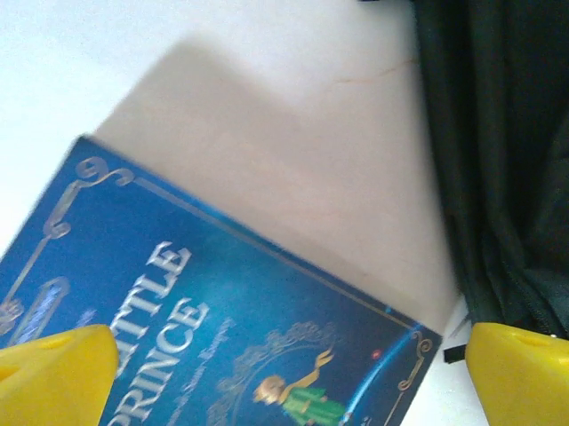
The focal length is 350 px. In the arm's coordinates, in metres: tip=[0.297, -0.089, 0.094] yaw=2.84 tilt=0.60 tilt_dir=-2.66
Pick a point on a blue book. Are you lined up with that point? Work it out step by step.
Blue book: at (236, 333)
Spot straight below the gripper: (226, 288)
Gap right in the picture: about 0.004 m
Gap up in the picture: about -0.022 m
Picture right, in the arm's axes = (cos(yaw), sin(yaw)) = (cos(2.84), sin(2.84)) = (-0.955, 0.297)
Picture up, in the arm's axes = (-sin(yaw), cos(yaw)) = (-0.297, -0.955)
Move = gap right * picture right + gap up * picture up = 0.004 * (-0.955, 0.297) + (-0.022) * (-0.297, -0.955) = (0.003, 0.022) m
Target = tip + move = (0.297, -0.089) + (0.003, 0.022) = (0.300, -0.067) m
Distance to move = sqrt(0.003^2 + 0.022^2) = 0.022 m
Lined up (within 0.02 m)? 0.022 >= 0.02, so no
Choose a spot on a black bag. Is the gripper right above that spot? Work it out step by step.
Black bag: at (494, 55)
Spot straight below the gripper: (226, 288)
Gap right in the picture: about 0.126 m
Gap up in the picture: about 0.106 m
Picture right, in the arm's axes = (cos(yaw), sin(yaw)) = (cos(2.84), sin(2.84)) = (-0.955, 0.297)
Picture up, in the arm's axes = (-sin(yaw), cos(yaw)) = (-0.297, -0.955)
Move = gap right * picture right + gap up * picture up = 0.126 * (-0.955, 0.297) + 0.106 * (-0.297, -0.955) = (-0.152, -0.064) m
Target = tip + move = (0.297, -0.089) + (-0.152, -0.064) = (0.145, -0.153) m
Distance to move = sqrt((-0.152)^2 + (-0.064)^2) = 0.165 m
Lined up (within 0.02 m)? 0.165 >= 0.02, so no
